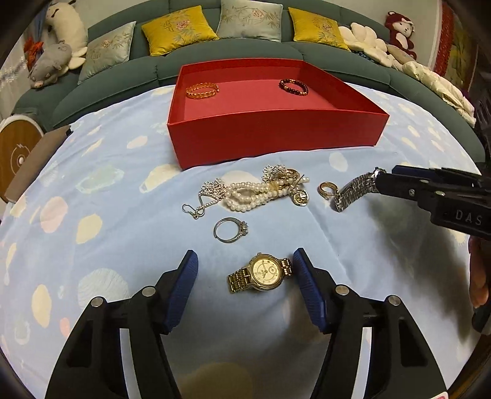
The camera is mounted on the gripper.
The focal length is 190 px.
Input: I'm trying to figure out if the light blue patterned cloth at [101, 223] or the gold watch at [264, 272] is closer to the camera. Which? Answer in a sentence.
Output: Depth-wise, of the light blue patterned cloth at [101, 223] and the gold watch at [264, 272], the nearer is the gold watch.
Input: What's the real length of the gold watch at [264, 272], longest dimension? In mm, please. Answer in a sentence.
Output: Tip to tip, the gold watch at [264, 272] measures about 36 millimeters.
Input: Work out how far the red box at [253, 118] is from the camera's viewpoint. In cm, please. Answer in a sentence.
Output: In this image, the depth of the red box at [253, 118] is roughly 14.0 centimeters.
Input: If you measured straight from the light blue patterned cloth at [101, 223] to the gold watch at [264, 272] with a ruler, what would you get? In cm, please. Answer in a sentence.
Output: Measured in 3D, the distance from the light blue patterned cloth at [101, 223] to the gold watch at [264, 272] is 14.4 centimeters.
